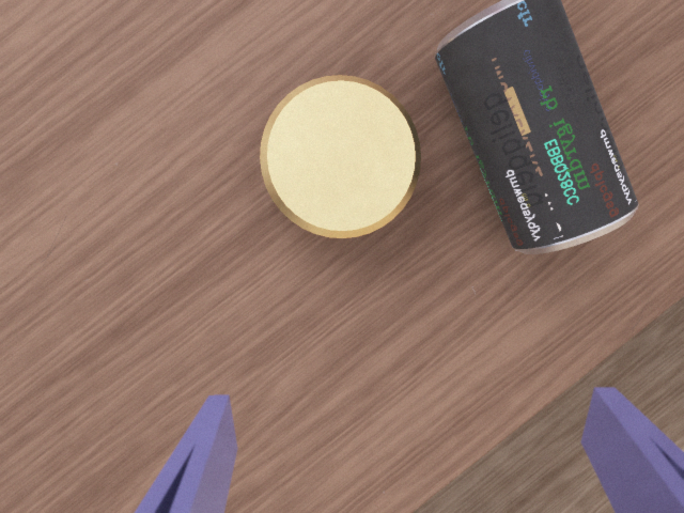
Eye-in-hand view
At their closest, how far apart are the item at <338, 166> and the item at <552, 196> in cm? 2.5
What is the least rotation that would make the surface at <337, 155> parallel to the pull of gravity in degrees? 90
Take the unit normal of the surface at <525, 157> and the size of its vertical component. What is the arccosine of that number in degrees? 41
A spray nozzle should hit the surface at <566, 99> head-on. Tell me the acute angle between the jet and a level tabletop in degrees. 83
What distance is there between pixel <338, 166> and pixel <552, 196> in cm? 10.7
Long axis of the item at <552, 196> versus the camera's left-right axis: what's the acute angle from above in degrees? 66
